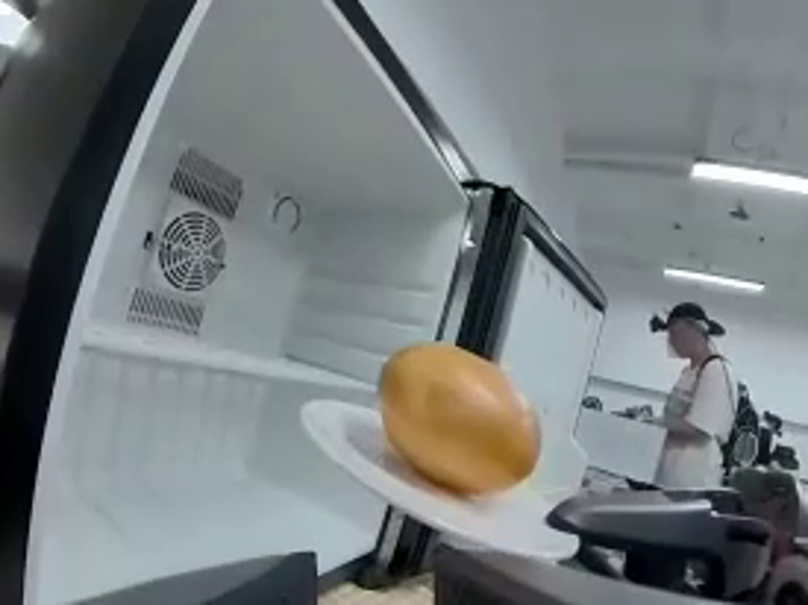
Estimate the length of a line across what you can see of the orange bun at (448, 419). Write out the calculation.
Actual size ≈ 7.7 cm
Edges: (383, 419), (536, 419)
Size in the image = 536 - 383 = 153 px
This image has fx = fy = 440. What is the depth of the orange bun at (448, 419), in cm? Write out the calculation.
Depth = focal length · actual size / size in the image = 440 · 7.7 / 153 = 22.1 cm
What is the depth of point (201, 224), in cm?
42.5
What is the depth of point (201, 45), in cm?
27.4
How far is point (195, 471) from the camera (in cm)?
49.3
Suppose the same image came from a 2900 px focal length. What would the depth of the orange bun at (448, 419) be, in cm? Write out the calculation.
Depth = focal length · actual size / size in the image = 2900 · 7.7 / 153 = 145.9 cm
